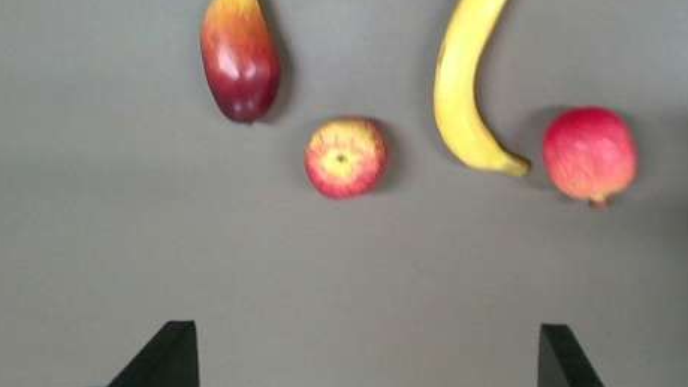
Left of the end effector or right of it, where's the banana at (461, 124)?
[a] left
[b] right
[b] right
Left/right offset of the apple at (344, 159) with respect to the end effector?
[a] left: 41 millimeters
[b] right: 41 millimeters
[a] left: 41 millimeters
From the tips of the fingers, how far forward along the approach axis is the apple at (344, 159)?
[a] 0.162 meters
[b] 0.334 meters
[b] 0.334 meters
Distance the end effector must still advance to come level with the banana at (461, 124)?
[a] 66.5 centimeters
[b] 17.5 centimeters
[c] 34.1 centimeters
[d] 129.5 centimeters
[c] 34.1 centimeters
